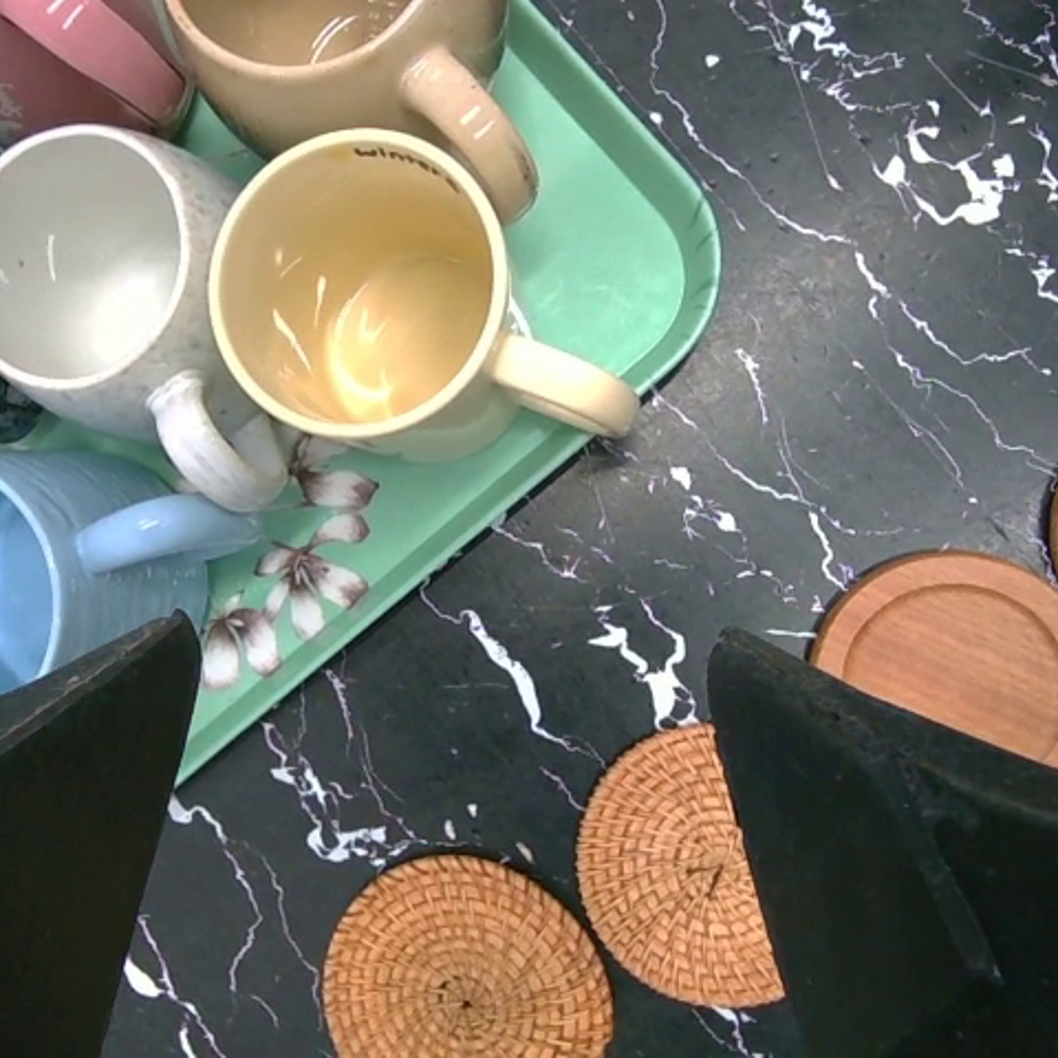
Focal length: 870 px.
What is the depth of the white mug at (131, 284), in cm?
26.0
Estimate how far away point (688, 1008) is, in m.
0.304
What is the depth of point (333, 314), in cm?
30.3
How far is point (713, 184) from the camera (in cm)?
30.2
